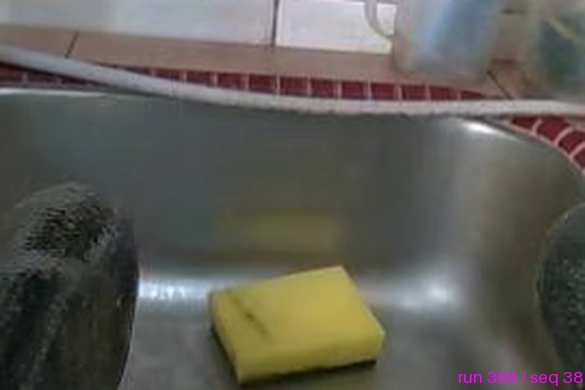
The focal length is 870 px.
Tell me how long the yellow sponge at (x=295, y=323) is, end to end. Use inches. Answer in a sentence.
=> From one end to the other, the yellow sponge at (x=295, y=323) is roughly 3.9in.
